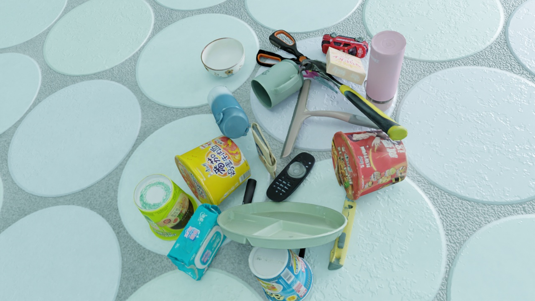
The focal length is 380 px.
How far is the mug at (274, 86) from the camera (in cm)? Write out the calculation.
Opposite edges: (255, 95), (299, 66)
Physical span across the line of sight ≈ 12.4 cm
Span in pixels = √((299 − 255)² + (95 − 66)²) = 53 px
Distance = focal length × physical span ÷ span in pixels = 380 × 12.4 ÷ 53 = 88.9 cm
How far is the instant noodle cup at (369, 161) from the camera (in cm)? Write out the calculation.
Opposite edges: (332, 164), (407, 164)
Physical span across the line of sight ≈ 14.7 cm
Span in pixels = 407 − 332 = 75 px
Distance = focal length × physical span ÷ span in pixels = 380 × 14.7 ÷ 75 = 74.5 cm
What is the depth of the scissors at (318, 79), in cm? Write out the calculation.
Opposite edges: (301, 72), (335, 88)
Physical span across the line of sight ≈ 9.1 cm
Span in pixels = √((335 − 301)² + (88 − 72)²) = 38 px
Distance = focal length × physical span ÷ span in pixels = 380 × 9.1 ÷ 38 = 91.0 cm
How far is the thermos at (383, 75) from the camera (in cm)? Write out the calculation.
Opposite edges: (390, 30), (376, 106)
Physical span across the line of sight ≈ 16.5 cm
Span in pixels = √((390 − 376)² + (106 − 30)²) = 77 px
Distance = focal length × physical span ÷ span in pixels = 380 × 16.5 ÷ 77 = 81.4 cm
